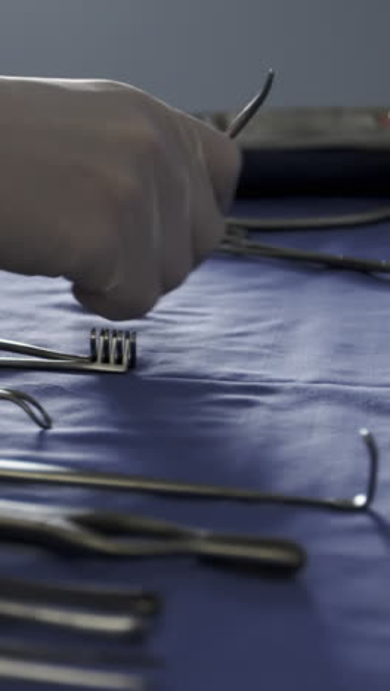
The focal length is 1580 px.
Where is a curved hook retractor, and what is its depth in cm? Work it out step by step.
Pixel: (371, 474)
Opposite edges: (365, 510), (370, 431)
Span in pixels = √((370 - 365)² + (510 - 431)²) = 79 px
Real span ≈ 2.5 cm
Distance from the camera = focal length × real span / span in pixels = 1580 × 2.5 / 79 = 50.0 cm
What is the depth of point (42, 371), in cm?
60.7
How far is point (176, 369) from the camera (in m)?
0.607
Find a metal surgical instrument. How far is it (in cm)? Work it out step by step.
Pixel: (250, 108)
Opposite edges: (229, 136), (274, 73)
Span in pixels = √((274 - 229)² + (136 - 73)²) = 77 px
Real span ≈ 3.2 cm
Distance from the camera = focal length × real span / span in pixels = 1580 × 3.2 / 77 = 65.7 cm
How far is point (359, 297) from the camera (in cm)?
69.7
